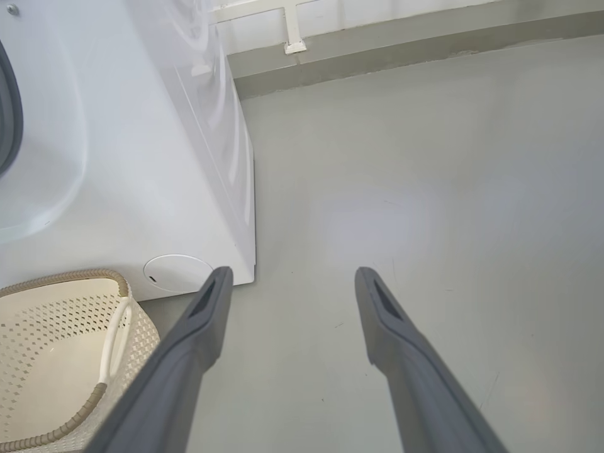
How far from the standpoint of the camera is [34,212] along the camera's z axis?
34.7 centimetres

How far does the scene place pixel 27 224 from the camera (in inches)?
13.90

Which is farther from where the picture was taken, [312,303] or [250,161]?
[250,161]

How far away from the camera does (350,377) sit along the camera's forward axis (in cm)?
37.8

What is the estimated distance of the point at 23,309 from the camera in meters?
0.418

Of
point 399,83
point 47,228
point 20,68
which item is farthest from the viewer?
point 399,83

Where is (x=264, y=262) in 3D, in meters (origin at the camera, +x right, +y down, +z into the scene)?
(-0.063, 0.061, 0.510)

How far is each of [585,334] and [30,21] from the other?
2.080 feet

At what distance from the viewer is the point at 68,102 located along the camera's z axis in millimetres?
261

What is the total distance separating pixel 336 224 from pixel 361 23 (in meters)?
0.725

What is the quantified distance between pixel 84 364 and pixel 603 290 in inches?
28.88

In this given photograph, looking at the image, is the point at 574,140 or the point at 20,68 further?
the point at 574,140

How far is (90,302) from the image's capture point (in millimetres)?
429

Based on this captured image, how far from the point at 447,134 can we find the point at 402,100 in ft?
0.571

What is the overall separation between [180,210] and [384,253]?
309mm

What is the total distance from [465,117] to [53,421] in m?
0.922

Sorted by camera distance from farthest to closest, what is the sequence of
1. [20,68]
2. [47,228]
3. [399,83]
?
[399,83] → [47,228] → [20,68]

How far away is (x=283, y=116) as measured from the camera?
79.8 cm

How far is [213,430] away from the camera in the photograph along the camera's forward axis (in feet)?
1.182

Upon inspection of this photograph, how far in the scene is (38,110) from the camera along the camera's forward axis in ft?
0.872

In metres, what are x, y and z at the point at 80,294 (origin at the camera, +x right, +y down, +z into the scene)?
(-0.319, 0.099, 0.419)

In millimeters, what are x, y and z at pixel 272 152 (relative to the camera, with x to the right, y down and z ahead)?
(-68, -170, 705)

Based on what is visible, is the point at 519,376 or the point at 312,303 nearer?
the point at 519,376
